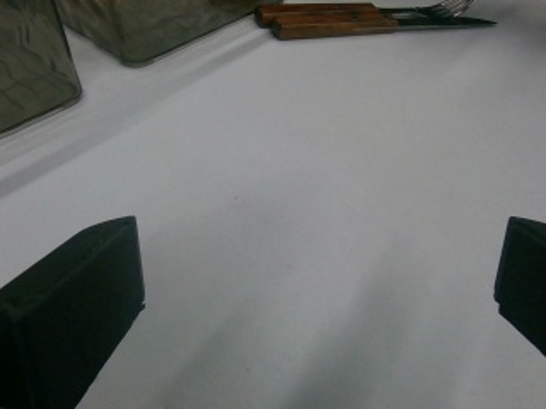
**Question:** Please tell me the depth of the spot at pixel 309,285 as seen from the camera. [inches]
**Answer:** 5.7 in.

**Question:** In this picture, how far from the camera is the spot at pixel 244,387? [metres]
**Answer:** 0.119 m.

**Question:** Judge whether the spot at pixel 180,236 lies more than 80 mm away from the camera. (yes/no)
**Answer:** Yes.

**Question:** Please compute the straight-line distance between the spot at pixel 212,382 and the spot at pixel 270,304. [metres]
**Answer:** 0.033 m.

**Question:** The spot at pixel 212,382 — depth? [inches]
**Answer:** 4.7 in.

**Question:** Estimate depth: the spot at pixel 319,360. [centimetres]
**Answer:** 12.7 cm.

